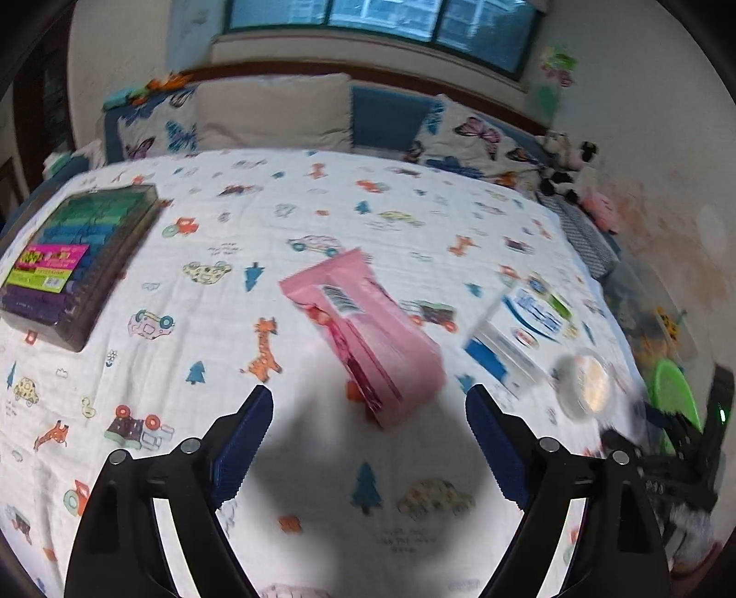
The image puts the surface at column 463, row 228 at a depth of 34 cm.
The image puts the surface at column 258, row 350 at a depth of 19 cm.
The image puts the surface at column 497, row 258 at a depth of 31 cm.
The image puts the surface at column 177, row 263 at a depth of 22 cm.
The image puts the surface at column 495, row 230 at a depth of 36 cm.
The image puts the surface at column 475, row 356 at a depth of 21 cm.
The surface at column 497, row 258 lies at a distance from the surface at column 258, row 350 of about 28 cm.
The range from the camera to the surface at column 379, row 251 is 27 cm.
